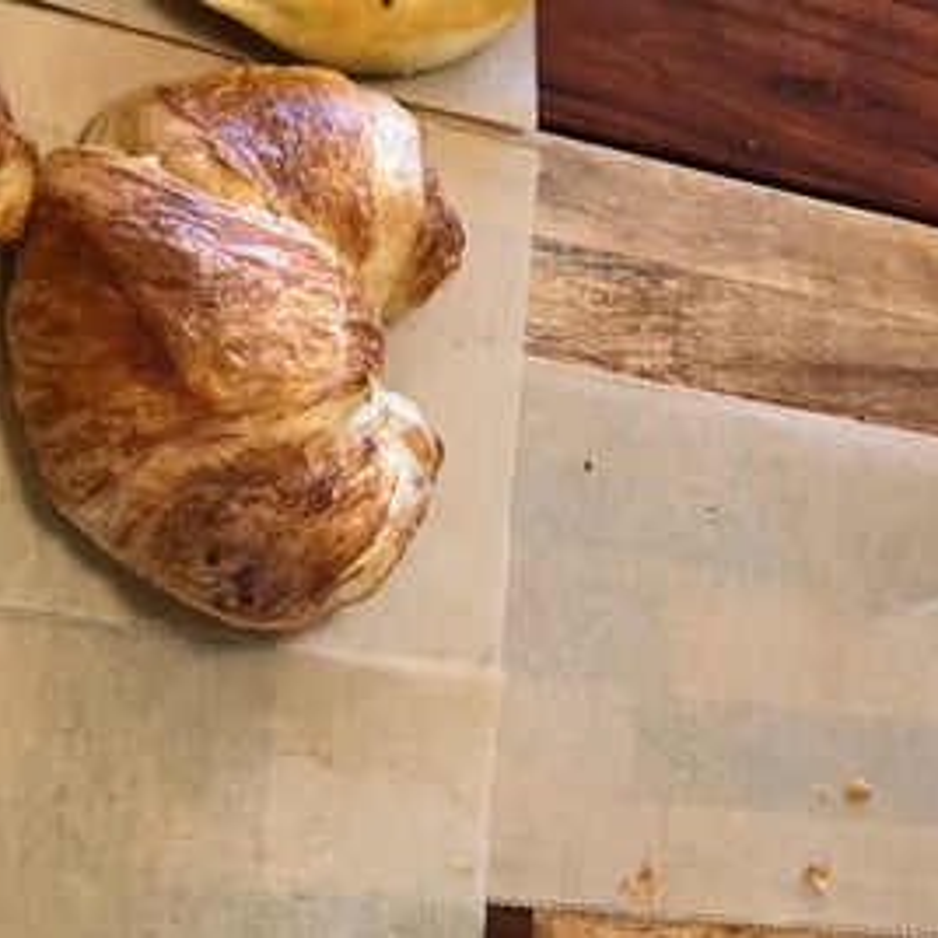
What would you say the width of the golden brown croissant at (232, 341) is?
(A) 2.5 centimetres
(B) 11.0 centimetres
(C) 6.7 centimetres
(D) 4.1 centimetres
B
